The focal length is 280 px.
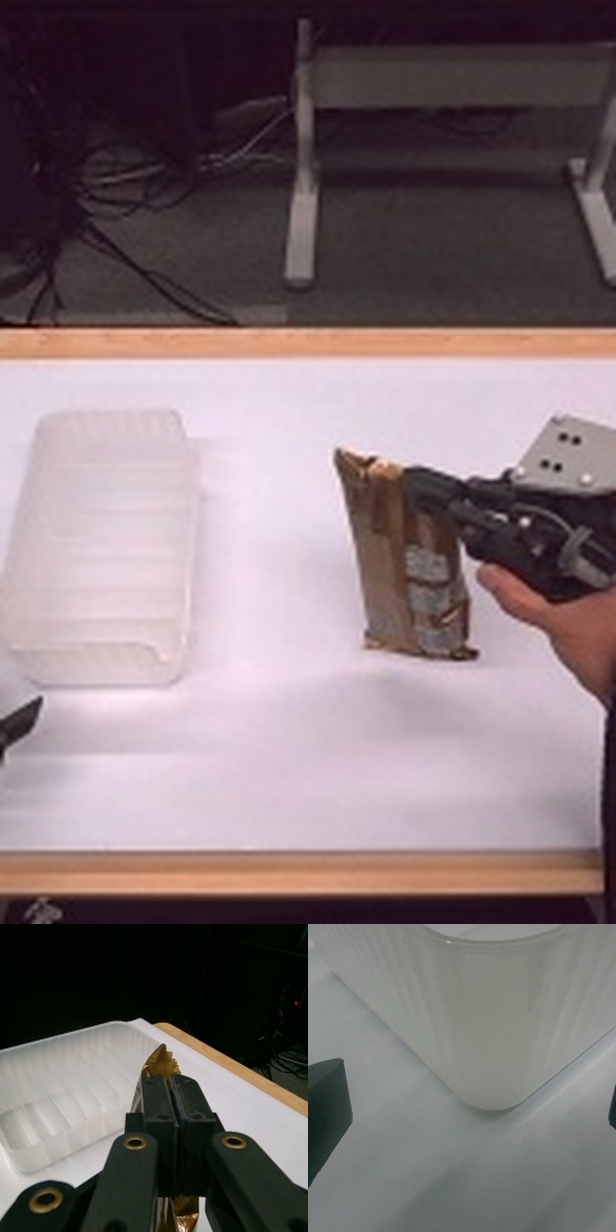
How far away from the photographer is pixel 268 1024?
1.742m

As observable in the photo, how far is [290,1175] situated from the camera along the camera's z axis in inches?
13.62

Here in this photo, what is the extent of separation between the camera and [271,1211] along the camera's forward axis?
0.050 m

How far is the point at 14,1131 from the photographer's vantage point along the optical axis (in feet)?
1.197

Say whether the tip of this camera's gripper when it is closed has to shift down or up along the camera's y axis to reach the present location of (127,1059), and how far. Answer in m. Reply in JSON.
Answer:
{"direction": "up", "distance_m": 0.038}

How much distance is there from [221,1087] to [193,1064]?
0.259 feet

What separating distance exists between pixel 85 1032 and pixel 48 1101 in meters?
0.120

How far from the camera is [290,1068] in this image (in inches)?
72.92

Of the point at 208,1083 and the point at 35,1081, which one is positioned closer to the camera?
the point at 35,1081

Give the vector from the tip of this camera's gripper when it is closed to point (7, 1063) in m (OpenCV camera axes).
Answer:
(-0.200, -0.026, 0.251)

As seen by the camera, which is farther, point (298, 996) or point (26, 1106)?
point (298, 996)

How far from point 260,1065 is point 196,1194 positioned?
6.035ft

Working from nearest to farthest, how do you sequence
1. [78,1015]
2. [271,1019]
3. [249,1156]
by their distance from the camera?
[249,1156]
[78,1015]
[271,1019]

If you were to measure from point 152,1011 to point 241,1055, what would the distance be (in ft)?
2.059

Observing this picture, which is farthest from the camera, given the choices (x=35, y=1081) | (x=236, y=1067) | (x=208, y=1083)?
(x=236, y=1067)

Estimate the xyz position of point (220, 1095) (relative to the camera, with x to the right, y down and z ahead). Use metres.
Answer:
(0.108, 0.028, 0.460)

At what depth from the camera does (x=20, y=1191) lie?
0.983 feet

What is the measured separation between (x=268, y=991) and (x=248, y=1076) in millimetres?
1173

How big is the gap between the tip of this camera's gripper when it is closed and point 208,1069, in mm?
421

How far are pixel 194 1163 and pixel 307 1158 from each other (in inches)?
13.89

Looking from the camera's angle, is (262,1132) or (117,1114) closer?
(117,1114)

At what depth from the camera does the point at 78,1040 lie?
422 millimetres

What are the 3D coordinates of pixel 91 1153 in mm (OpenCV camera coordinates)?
(-78, 94, 346)

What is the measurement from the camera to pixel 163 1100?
0.295ft

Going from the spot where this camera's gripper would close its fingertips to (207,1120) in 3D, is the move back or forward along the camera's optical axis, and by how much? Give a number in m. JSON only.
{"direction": "back", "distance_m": 0.034}

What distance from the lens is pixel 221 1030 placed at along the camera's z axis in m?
1.785

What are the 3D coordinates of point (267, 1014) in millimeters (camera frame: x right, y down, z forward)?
(650, -365, 1620)
